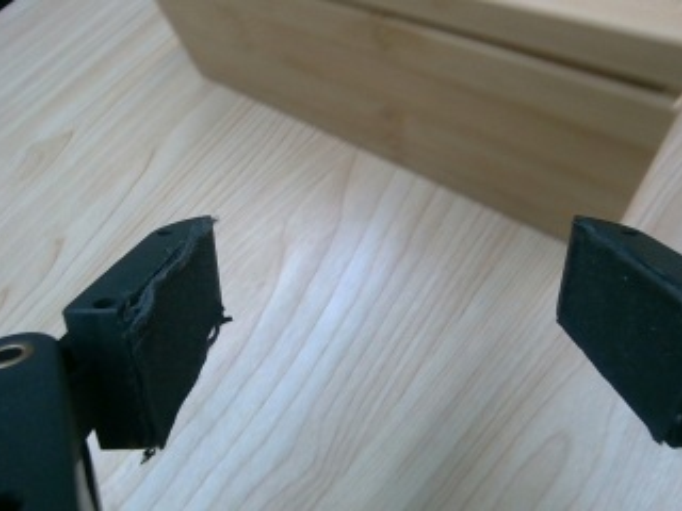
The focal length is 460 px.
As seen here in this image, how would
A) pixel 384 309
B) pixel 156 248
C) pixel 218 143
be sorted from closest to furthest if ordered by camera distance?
pixel 156 248 → pixel 384 309 → pixel 218 143

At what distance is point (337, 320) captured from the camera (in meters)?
0.18

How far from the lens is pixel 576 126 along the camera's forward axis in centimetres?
12.2

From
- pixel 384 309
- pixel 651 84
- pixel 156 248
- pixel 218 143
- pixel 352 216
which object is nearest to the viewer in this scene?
pixel 156 248

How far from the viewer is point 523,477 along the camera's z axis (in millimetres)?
137

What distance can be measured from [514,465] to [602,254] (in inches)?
3.78

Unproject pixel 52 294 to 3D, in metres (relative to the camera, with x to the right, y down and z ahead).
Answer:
(-0.132, 0.018, 0.216)

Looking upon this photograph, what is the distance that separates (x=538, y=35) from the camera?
110mm

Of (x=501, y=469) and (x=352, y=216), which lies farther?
(x=352, y=216)

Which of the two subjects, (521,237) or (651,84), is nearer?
(651,84)

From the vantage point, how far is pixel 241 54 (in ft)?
0.71

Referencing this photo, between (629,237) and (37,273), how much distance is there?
245 millimetres

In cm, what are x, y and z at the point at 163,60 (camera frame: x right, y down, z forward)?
(-10.8, -11.9, 28.5)

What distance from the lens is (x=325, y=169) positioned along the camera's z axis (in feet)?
0.70

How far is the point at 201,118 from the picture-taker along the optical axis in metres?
0.25

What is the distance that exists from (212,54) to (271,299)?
13.5cm

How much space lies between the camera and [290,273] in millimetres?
191

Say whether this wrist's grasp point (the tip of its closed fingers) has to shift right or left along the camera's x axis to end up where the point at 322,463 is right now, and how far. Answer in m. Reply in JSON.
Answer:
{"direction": "left", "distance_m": 0.020}

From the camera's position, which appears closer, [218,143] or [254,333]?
[254,333]

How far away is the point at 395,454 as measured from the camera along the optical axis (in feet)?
0.49

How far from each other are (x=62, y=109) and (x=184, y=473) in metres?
0.23

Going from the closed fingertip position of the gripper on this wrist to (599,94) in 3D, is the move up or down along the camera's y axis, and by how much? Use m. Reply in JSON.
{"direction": "up", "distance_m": 0.041}

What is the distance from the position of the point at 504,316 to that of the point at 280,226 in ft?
0.33

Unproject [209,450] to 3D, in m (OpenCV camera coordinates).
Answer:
(-0.046, 0.069, 0.165)

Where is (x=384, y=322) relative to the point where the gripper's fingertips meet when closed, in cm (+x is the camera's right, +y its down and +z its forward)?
(0.2, 2.3, 6.0)

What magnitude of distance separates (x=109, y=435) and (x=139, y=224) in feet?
0.59

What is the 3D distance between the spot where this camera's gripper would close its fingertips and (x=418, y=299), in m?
0.07
